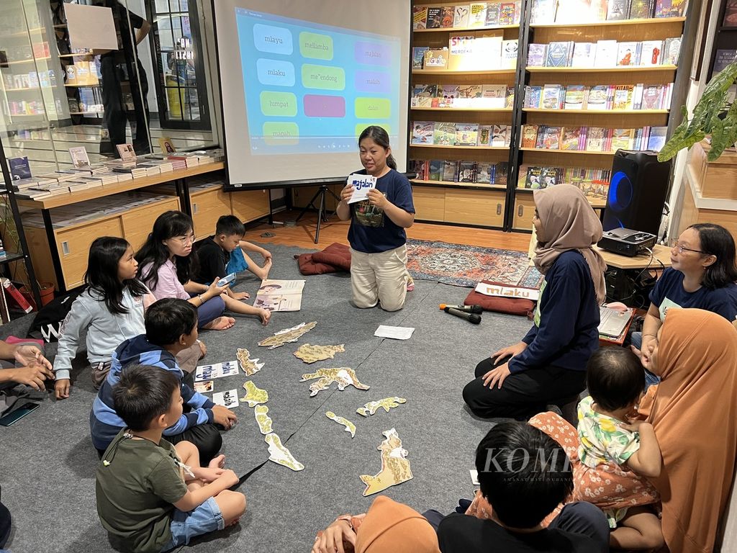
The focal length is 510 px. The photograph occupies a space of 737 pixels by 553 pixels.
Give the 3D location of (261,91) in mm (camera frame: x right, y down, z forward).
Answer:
(-923, -1600, 4383)

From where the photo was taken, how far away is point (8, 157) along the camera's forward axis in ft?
12.5

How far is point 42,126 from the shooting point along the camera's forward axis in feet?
13.1

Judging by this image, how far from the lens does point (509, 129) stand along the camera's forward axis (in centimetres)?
517

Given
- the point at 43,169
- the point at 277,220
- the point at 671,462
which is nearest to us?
the point at 671,462

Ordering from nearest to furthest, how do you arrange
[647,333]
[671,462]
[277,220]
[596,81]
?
1. [671,462]
2. [647,333]
3. [596,81]
4. [277,220]

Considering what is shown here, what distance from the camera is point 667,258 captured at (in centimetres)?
301

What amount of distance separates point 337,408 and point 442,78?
4.19 m

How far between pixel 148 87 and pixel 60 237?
1928mm

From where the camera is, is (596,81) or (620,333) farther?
(596,81)

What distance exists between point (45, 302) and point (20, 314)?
0.16 meters

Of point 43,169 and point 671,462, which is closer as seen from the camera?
point 671,462

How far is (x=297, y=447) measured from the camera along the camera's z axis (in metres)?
2.12

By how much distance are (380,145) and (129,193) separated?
2465 mm

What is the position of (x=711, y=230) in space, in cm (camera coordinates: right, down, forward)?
(140, -19, 208)

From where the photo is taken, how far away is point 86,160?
406 centimetres

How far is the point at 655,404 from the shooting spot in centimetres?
149

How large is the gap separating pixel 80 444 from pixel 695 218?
11.0 ft

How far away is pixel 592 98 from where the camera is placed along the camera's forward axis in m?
4.78

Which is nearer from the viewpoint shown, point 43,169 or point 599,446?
point 599,446

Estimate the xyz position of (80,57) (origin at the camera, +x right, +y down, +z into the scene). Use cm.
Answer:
(-231, -176, 409)

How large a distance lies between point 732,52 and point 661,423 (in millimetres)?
3069

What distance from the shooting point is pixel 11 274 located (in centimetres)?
359
